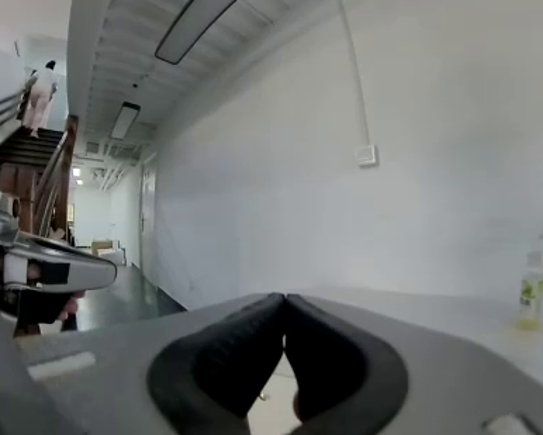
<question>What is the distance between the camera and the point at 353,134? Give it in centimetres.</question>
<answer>91.1 centimetres</answer>
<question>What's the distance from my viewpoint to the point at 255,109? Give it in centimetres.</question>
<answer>140.9 centimetres</answer>
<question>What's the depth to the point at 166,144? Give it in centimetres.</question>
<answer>276.5 centimetres</answer>
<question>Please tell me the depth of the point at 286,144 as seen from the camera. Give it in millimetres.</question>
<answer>1207 millimetres</answer>
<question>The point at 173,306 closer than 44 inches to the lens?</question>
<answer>no</answer>
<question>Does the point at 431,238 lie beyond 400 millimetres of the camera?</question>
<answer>yes</answer>
